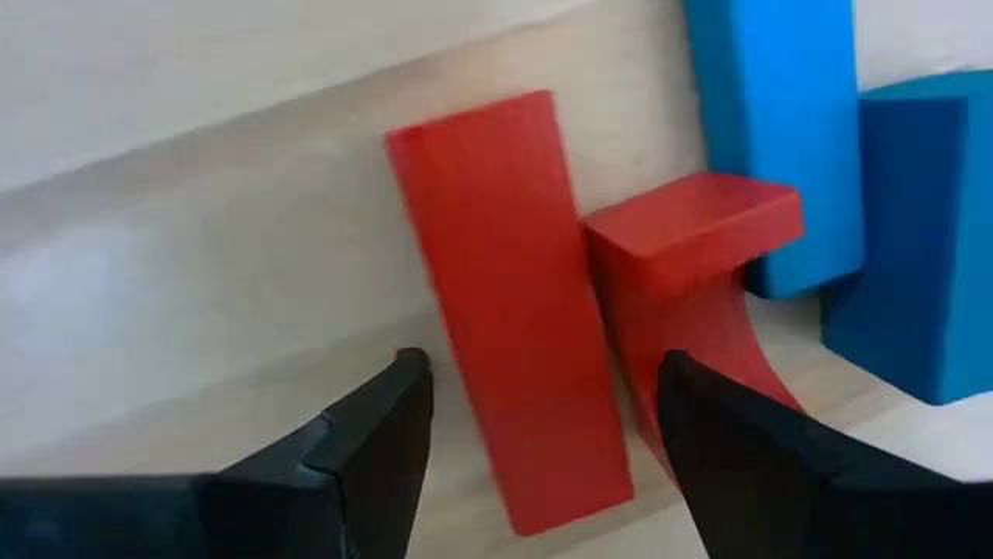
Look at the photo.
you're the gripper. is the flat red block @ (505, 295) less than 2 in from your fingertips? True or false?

true

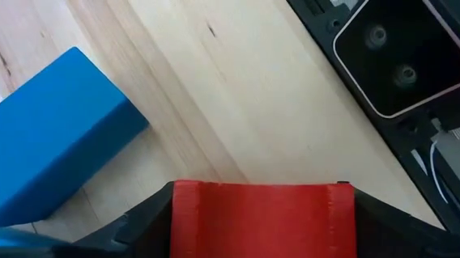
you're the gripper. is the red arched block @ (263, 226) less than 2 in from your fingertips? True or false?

true

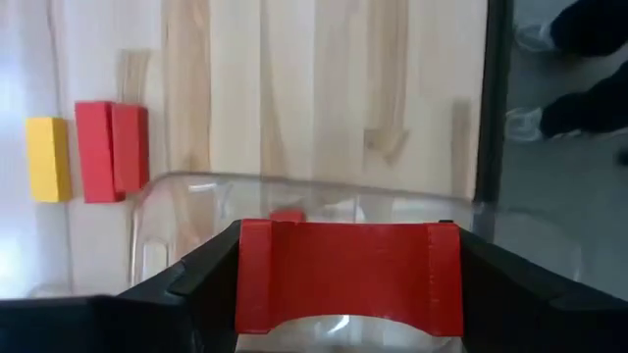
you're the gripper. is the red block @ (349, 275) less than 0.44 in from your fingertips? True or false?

false

